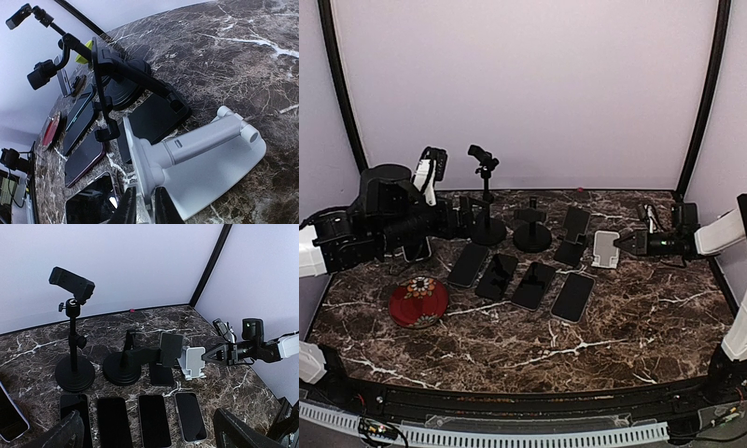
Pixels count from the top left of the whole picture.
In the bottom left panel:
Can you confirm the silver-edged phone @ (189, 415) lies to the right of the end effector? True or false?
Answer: true
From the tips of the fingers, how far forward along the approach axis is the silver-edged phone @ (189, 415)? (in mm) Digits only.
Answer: 204
